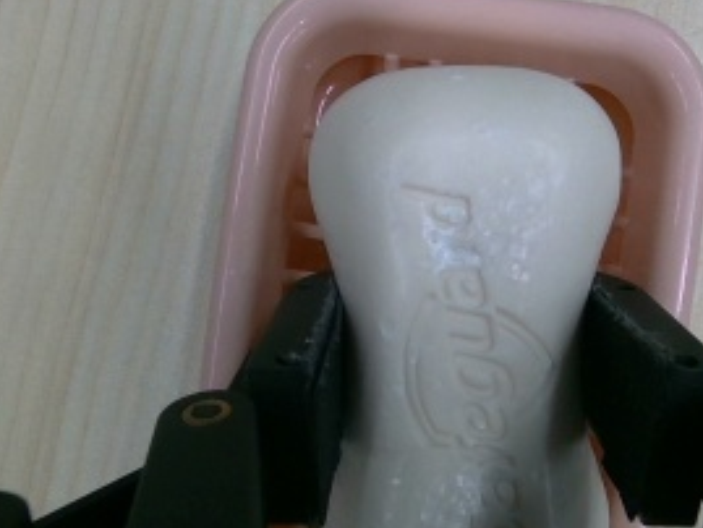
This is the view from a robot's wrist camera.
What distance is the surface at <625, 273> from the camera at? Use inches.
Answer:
4.1
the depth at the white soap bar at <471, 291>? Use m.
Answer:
0.075
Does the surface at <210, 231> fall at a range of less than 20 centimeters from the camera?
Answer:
yep
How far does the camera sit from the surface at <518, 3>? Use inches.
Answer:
4.0
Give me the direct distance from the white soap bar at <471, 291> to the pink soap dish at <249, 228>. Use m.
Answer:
0.050
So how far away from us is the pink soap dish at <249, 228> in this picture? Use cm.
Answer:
10.9
